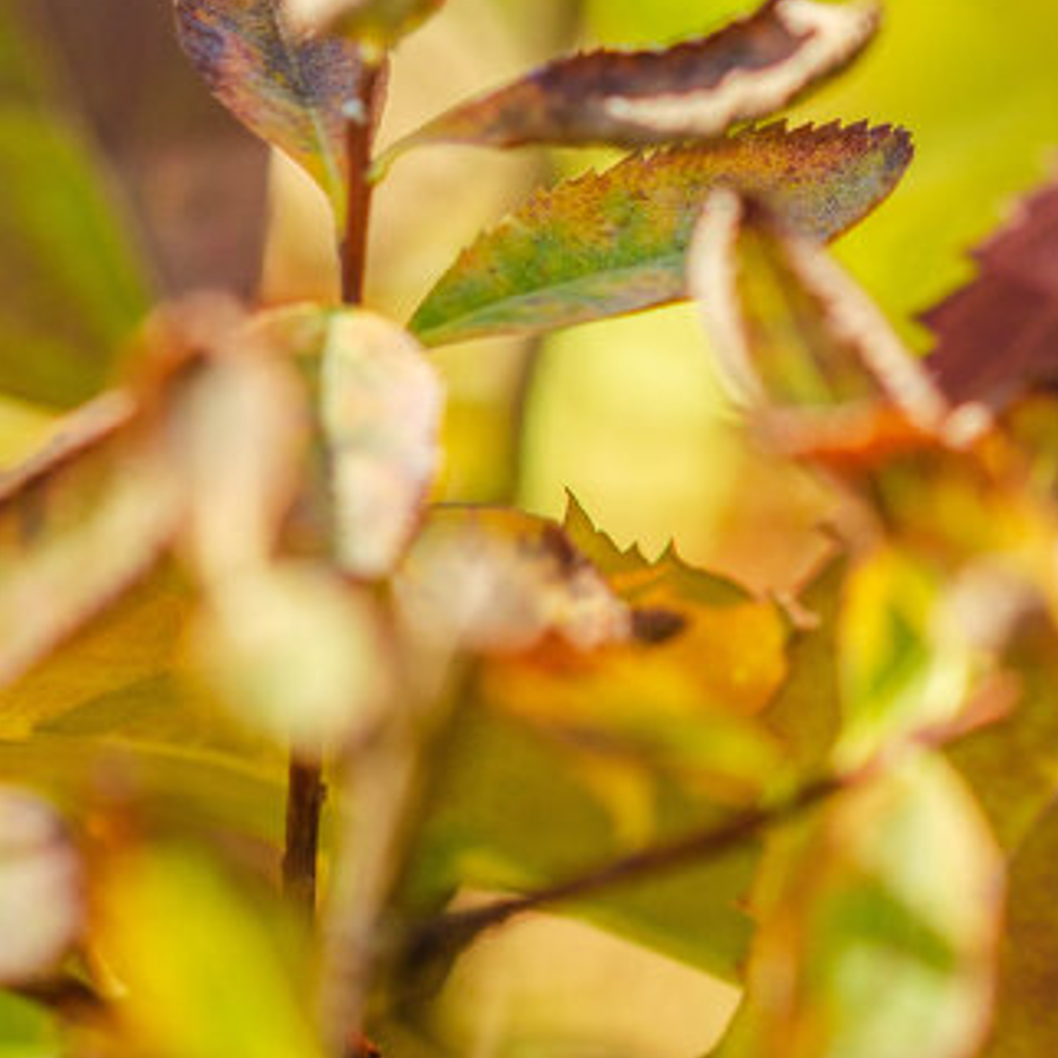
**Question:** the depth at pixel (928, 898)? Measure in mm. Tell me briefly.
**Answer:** I'd say 86 mm.

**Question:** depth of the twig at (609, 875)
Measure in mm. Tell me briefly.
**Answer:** About 96 mm from the camera.

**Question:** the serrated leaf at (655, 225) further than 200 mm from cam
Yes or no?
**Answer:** no

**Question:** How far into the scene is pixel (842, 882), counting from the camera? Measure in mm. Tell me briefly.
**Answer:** I'd say 87 mm.

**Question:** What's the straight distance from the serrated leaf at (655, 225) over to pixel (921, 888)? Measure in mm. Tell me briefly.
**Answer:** roughly 24 mm

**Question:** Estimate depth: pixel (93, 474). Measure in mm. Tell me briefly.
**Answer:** Roughly 88 mm.

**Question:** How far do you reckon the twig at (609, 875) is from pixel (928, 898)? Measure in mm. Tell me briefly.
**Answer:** It comes to 12 mm.

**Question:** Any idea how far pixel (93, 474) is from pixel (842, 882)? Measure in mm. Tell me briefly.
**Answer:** That's roughly 20 mm.

